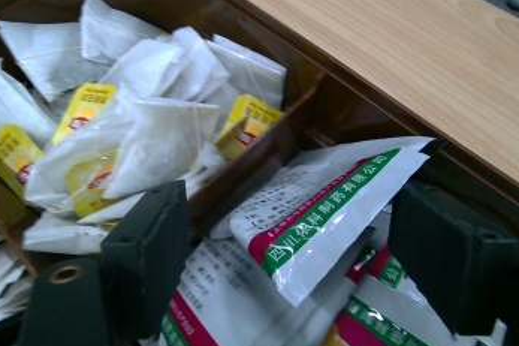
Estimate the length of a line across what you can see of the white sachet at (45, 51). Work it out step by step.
Actual size ≈ 3.4 cm
Edge pixels: (21, 67), (79, 29)
Apparent size = √((79 - 21)² + (67 - 29)²) = 69 px
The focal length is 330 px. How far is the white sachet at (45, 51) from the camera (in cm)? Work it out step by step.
Distance = focal length · actual size / apparent size = 330 · 3.4 / 69 = 16.3 cm
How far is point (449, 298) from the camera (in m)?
0.072
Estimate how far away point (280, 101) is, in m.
0.158
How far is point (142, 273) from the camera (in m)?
0.064
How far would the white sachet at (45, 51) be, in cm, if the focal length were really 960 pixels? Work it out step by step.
Distance = focal length · actual size / apparent size = 960 · 3.4 / 69 = 47.3 cm
